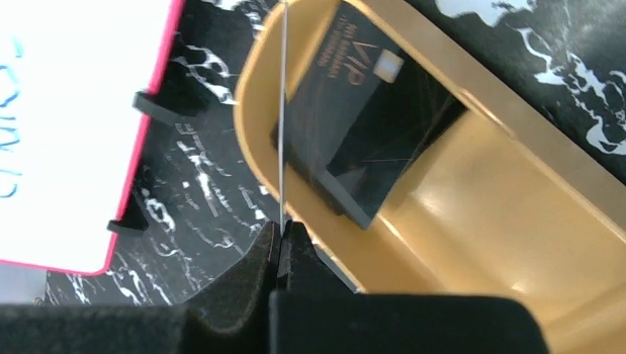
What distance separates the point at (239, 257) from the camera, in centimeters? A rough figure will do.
34cm from the camera.
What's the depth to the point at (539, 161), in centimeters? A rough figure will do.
I'd estimate 14cm.
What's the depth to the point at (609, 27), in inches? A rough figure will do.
The camera is 6in from the point at (609, 27).
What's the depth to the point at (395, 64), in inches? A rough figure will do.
About 7in from the camera.
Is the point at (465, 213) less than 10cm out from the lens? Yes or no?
No
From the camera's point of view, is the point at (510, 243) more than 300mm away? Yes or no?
No
